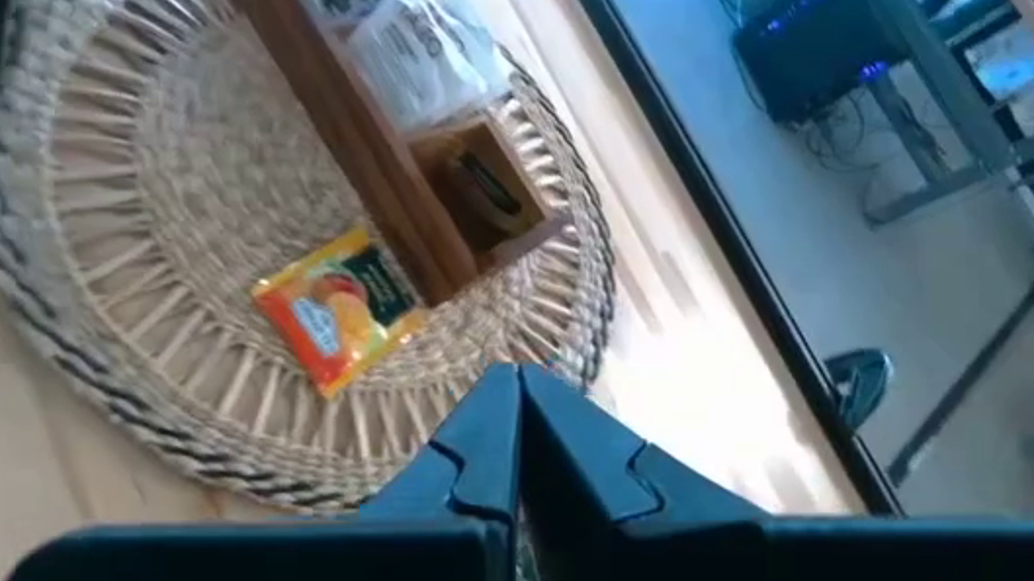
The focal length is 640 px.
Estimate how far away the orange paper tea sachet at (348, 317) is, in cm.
33.3
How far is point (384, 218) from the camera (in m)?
0.362
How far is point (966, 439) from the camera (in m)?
2.504
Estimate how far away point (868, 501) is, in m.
0.519
